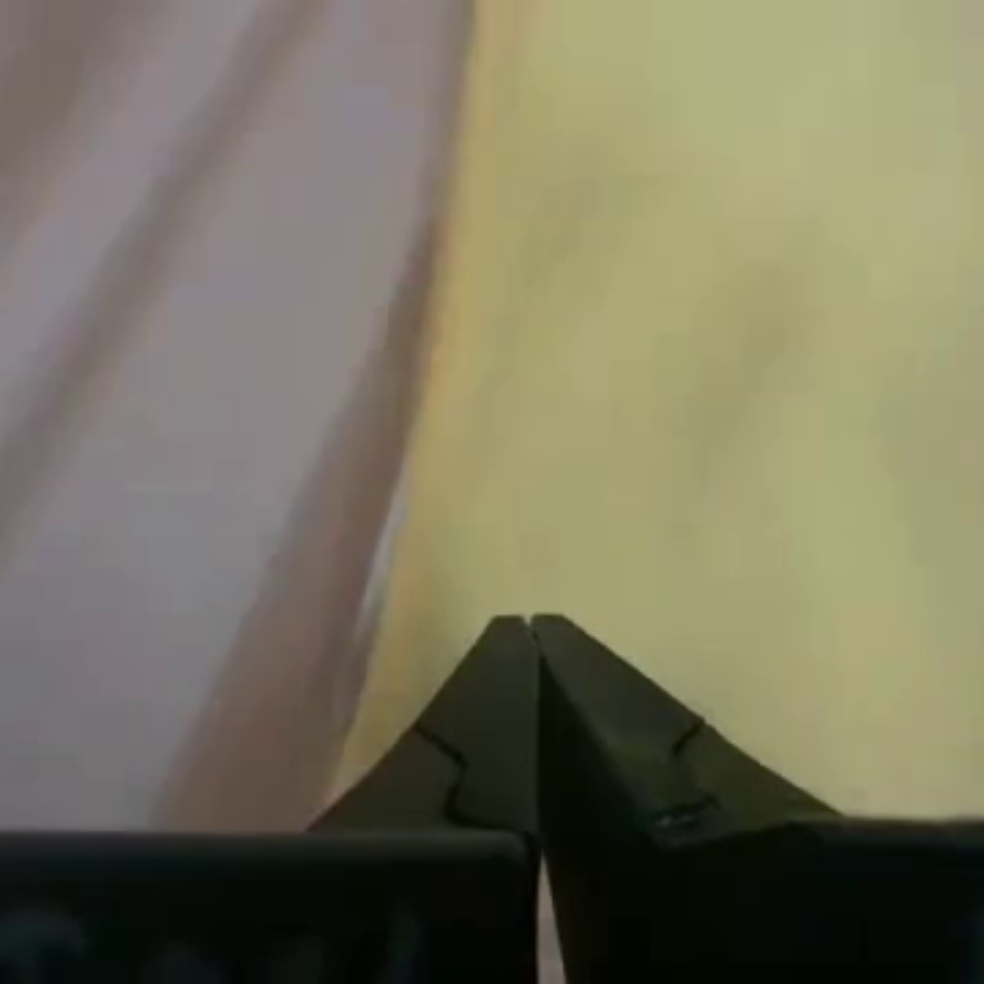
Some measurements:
remaining fingertip advance to the yellow towel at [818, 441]?
(a) 5.7 inches (b) 1.4 inches (c) 11.3 inches (d) 2.9 inches
b
For the yellow towel, what's the left/right correction for the gripper?
(a) 1.9 inches left (b) 1.9 inches right
b
image from the wrist: is it up or down to get on the yellow towel
(a) down (b) up
b
